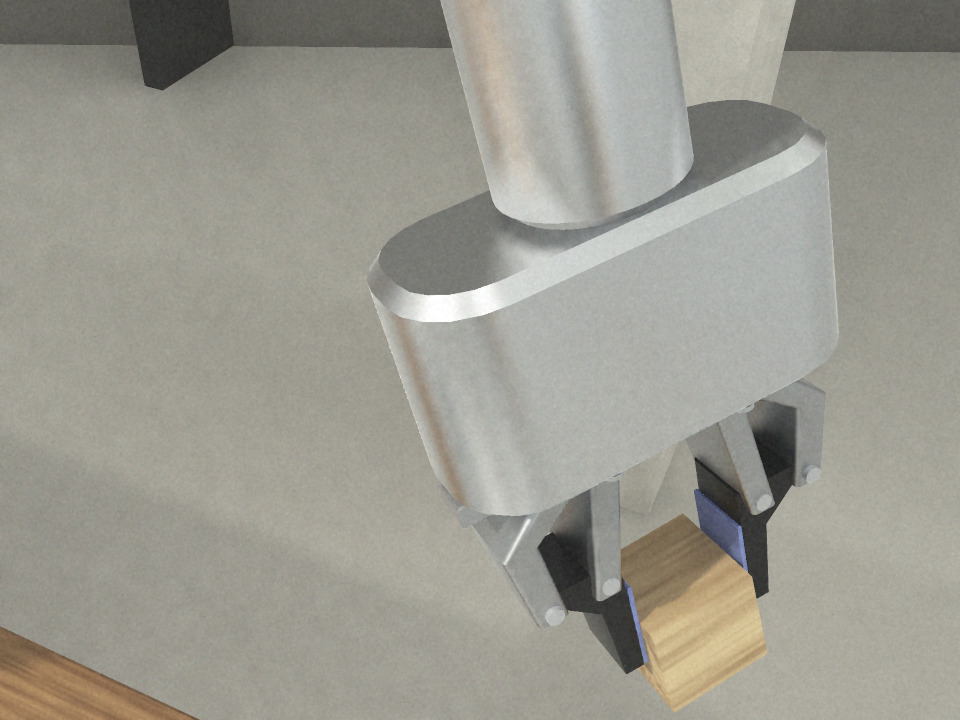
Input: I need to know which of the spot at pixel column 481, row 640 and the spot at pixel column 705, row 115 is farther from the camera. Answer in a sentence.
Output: I'd go with the spot at pixel column 481, row 640.
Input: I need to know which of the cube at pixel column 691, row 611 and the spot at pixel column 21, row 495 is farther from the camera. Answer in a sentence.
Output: I'd go with the spot at pixel column 21, row 495.
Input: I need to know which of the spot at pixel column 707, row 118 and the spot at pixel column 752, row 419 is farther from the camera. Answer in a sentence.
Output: I'd go with the spot at pixel column 752, row 419.
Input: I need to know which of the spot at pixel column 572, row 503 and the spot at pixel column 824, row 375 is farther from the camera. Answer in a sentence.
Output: I'd go with the spot at pixel column 824, row 375.
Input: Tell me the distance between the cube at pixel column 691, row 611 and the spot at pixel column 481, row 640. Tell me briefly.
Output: 45.8 inches
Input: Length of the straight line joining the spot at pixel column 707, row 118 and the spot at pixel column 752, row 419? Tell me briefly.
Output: Around 3.2 inches.
